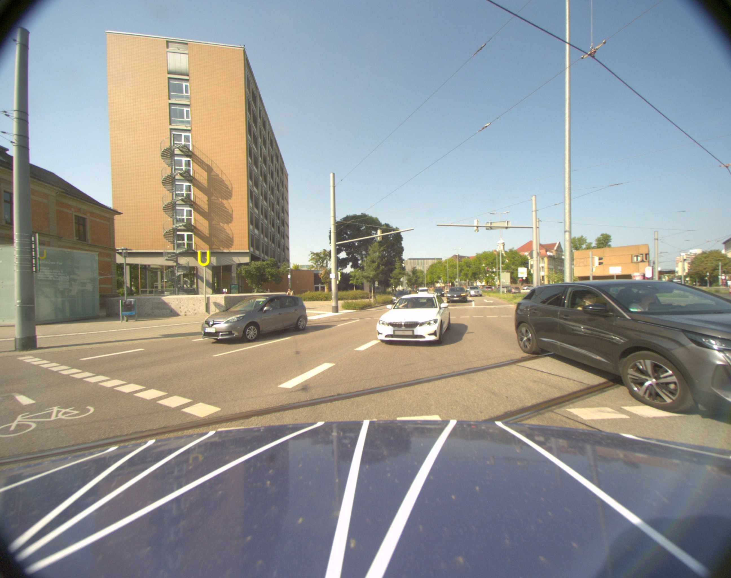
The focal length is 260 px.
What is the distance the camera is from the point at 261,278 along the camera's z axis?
3965 cm

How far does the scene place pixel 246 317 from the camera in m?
8.72

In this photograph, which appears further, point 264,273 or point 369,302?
point 264,273

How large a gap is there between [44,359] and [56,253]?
10.7 meters

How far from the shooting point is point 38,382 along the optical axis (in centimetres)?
549

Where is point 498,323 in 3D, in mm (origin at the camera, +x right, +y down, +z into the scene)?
(6083, 1477, 11905)

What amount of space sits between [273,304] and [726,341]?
10752 millimetres

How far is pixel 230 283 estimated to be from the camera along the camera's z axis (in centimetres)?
4229

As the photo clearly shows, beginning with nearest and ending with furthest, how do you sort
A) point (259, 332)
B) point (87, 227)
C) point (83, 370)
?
point (83, 370), point (259, 332), point (87, 227)

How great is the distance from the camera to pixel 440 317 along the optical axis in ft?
26.1

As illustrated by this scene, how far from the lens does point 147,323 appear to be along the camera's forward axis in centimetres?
1481

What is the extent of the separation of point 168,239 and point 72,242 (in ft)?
37.8

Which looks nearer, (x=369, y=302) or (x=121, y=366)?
(x=121, y=366)

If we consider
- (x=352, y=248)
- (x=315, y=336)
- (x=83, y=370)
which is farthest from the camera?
(x=352, y=248)

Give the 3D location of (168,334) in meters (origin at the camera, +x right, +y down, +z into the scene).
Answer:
(-8.99, 1.91, 11.61)

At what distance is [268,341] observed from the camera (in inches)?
380

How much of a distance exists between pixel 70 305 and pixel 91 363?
1255 cm

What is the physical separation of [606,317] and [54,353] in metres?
15.3

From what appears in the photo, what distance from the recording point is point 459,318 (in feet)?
48.0

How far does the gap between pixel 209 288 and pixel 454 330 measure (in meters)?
38.8

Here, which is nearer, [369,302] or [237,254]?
[369,302]

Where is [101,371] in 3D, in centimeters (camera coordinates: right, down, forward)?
(-638, 192, 617)

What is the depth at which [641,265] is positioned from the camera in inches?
1614
